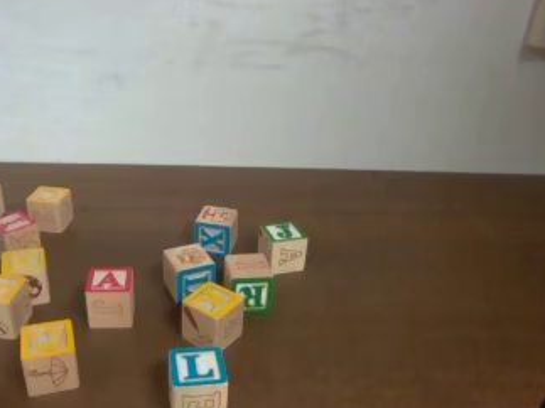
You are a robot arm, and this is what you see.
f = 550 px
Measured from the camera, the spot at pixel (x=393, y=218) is fifty-five centimetres away.
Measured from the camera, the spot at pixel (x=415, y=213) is fifty-six centimetres away.
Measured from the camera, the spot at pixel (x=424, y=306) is forty-two centimetres away.
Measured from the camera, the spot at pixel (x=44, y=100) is fifty-eight centimetres away.
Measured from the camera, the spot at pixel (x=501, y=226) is fifty-six centimetres away.
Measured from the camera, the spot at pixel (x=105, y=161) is sixty-two centimetres away.
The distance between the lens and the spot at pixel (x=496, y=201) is sixty-one centimetres.
